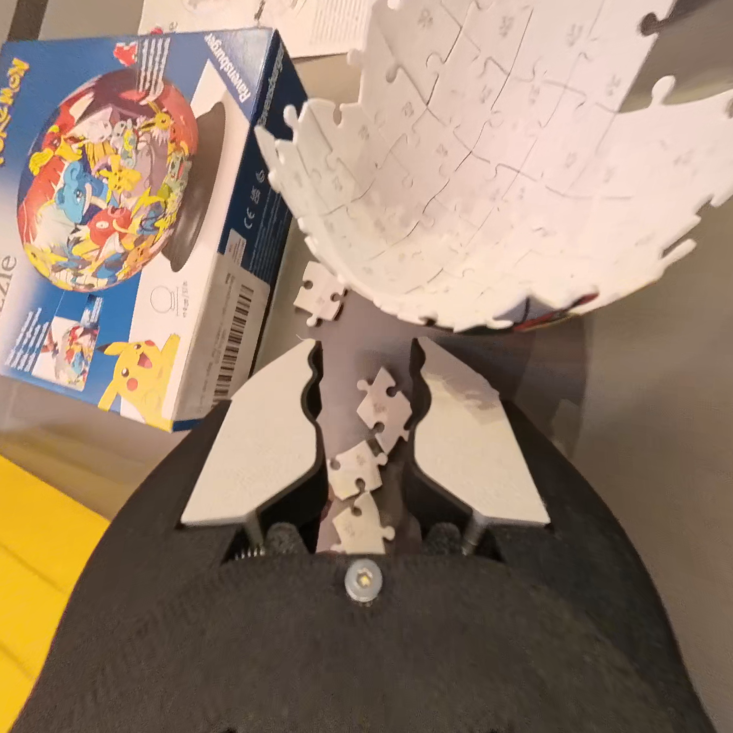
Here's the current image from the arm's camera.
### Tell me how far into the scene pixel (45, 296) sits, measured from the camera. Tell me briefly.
Depth: 16.0 cm.

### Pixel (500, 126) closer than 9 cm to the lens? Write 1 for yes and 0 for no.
0

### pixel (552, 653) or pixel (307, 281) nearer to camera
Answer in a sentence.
Pixel (552, 653) is closer to the camera.

